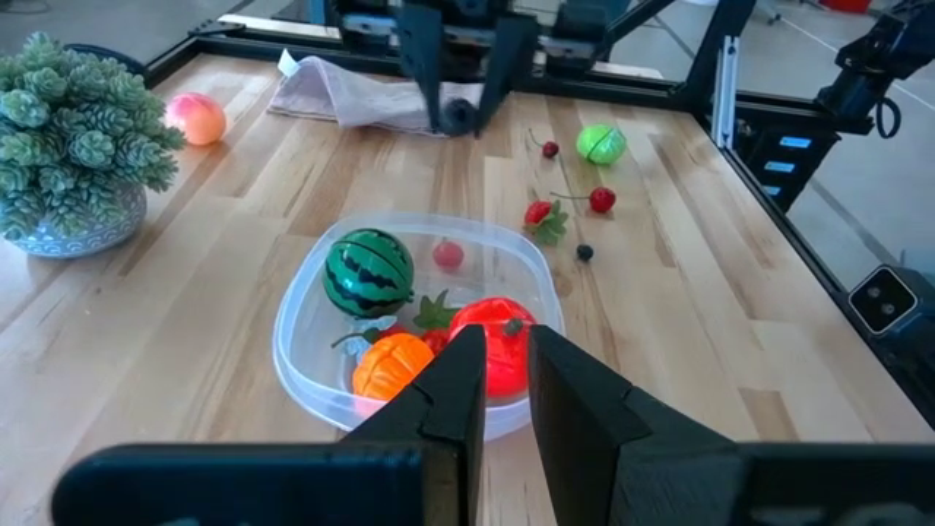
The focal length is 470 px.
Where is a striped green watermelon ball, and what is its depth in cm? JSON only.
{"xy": [368, 263], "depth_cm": 31.5}
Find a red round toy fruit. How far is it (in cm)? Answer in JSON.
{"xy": [504, 319], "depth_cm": 27.5}
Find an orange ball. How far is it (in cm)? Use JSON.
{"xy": [193, 110], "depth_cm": 48.1}
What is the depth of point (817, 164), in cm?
75.3
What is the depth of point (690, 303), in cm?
40.0
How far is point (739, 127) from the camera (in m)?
0.73
